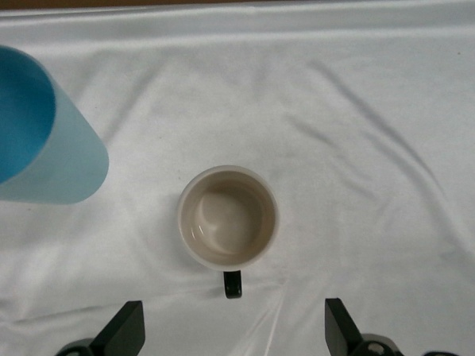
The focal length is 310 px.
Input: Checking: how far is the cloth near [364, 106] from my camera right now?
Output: 38.1 cm
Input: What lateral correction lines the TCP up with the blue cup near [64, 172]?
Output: left: 15.3 cm
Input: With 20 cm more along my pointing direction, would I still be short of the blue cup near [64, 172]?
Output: no
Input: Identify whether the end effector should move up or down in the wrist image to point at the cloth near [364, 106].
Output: up
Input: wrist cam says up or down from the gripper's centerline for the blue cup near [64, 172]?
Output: up
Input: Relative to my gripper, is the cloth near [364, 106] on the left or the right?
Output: right
